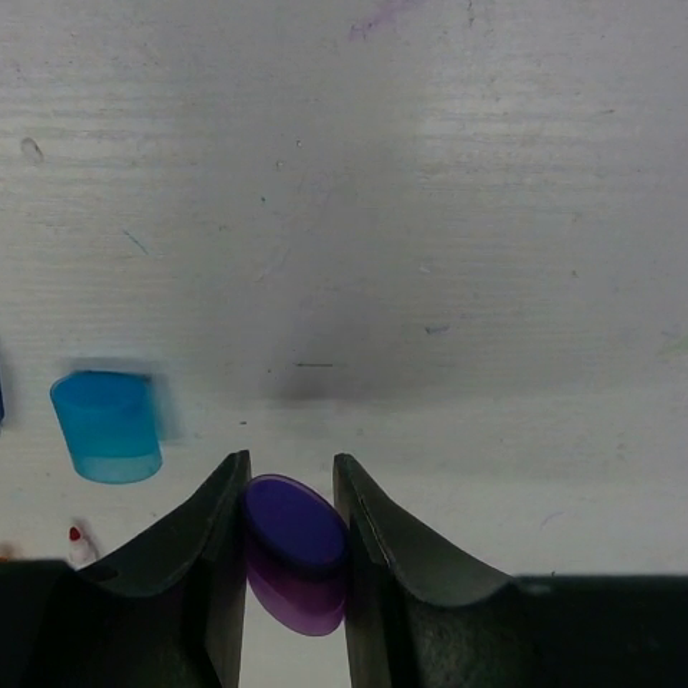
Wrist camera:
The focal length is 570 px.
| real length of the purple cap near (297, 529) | 3 cm |
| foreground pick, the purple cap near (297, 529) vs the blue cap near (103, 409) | The purple cap |
